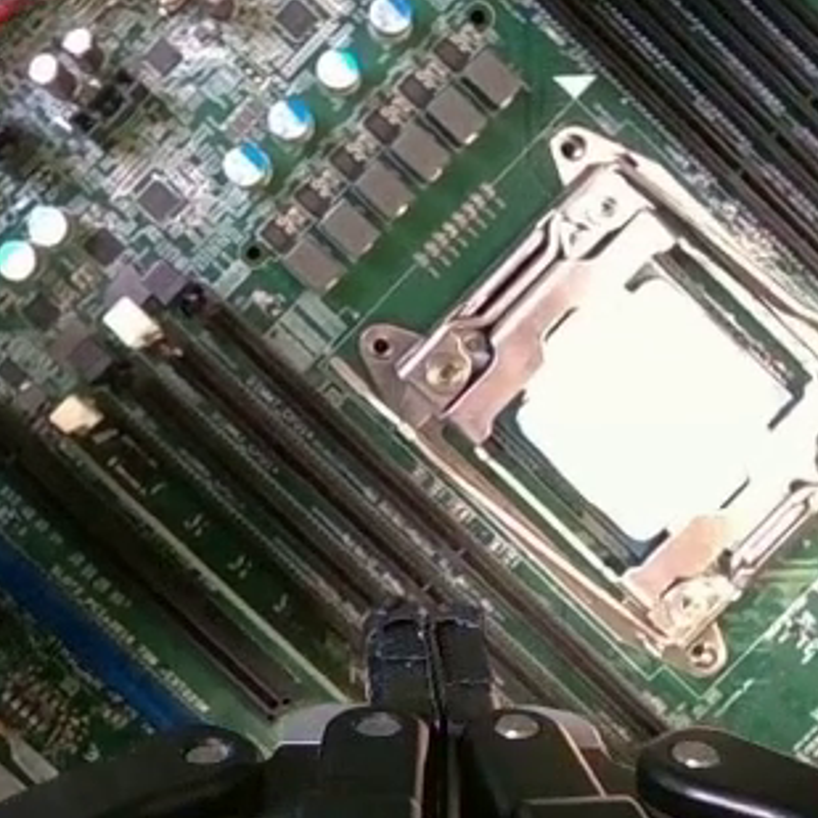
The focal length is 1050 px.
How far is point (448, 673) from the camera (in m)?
0.135
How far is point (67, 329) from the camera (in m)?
0.215
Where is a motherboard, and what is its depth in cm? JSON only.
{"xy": [361, 260], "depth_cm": 21.6}
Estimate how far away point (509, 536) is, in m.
0.218
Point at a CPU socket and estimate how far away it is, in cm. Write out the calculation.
Pixel: (649, 411)
Edge pixels: (504, 259), (787, 542)
Size in pixels = √((787 − 504)² + (542 − 259)²) = 400 px
Actual size ≈ 8.3 cm
Distance = focal length × actual size ÷ size in pixels = 1050 × 8.3 ÷ 400 = 21.8 cm
